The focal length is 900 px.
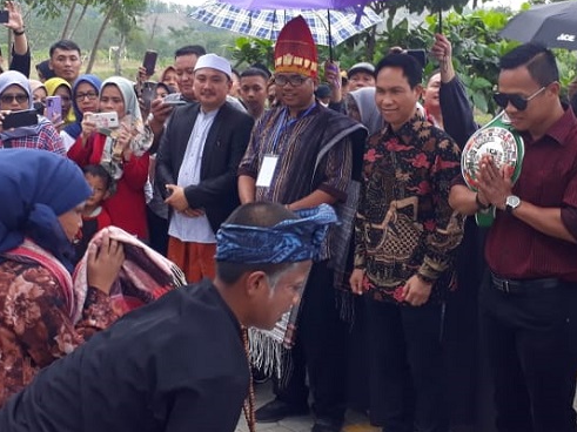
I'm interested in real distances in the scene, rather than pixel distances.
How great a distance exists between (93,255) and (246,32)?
4.10m

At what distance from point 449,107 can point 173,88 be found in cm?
404

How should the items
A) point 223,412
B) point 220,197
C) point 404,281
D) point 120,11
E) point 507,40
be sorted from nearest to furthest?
point 223,412, point 404,281, point 220,197, point 507,40, point 120,11

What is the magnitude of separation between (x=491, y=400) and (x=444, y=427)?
0.28 metres

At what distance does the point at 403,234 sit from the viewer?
15.0 feet

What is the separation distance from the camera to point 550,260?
3.66 metres

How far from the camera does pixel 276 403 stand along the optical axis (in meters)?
5.65

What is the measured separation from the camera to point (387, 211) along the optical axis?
461 centimetres

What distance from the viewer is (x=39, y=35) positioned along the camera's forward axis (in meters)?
27.3

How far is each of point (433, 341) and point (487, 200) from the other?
1181 mm

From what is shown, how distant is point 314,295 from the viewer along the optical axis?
5.32 meters

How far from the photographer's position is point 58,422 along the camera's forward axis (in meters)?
2.20

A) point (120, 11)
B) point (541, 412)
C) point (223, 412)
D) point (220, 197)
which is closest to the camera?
point (223, 412)

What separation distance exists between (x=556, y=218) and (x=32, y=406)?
2.15m

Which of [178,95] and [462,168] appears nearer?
[462,168]

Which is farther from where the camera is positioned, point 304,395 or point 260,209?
point 304,395

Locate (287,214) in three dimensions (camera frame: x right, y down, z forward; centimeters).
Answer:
(0, -1, 224)

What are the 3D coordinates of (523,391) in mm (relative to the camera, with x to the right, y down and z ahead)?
(1019, 757, 3966)

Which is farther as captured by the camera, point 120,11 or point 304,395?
point 120,11

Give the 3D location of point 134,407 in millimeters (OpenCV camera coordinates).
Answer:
(-342, 425, 2069)

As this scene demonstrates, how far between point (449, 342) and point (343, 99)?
226 cm

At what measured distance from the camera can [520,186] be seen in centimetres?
376

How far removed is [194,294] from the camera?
2.17 meters
